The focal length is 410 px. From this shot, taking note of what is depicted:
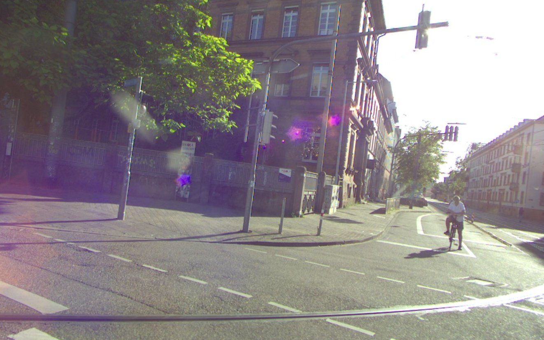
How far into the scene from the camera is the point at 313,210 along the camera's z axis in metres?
19.2

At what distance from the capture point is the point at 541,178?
230 ft

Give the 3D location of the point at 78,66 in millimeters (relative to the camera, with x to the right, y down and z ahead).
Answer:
(-6317, -3273, 12672)

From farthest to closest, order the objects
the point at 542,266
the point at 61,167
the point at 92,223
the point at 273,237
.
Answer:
the point at 61,167 > the point at 542,266 > the point at 273,237 > the point at 92,223

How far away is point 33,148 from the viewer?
1356cm

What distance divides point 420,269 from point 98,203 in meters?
8.86

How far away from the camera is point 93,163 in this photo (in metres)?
14.2

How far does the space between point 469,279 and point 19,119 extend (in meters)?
16.1

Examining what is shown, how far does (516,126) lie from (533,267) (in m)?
82.1

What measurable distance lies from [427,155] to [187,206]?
5104 centimetres

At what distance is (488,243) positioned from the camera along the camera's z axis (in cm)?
1858

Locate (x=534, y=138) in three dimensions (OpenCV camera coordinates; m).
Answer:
(41.68, -4.85, 70.48)

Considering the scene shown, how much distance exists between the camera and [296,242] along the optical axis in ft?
35.7

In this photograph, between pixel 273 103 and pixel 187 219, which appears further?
pixel 273 103

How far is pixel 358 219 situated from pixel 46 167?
15159 millimetres

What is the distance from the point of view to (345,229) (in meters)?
15.9

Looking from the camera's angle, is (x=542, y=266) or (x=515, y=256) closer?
(x=542, y=266)

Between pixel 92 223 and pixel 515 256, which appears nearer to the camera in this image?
pixel 92 223

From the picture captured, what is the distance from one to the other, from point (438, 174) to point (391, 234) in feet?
159

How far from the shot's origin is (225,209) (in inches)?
601

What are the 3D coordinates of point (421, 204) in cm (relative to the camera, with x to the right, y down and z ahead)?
(2205, 493, 6372)

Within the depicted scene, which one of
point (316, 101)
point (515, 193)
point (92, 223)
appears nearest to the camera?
point (92, 223)

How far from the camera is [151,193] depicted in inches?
580
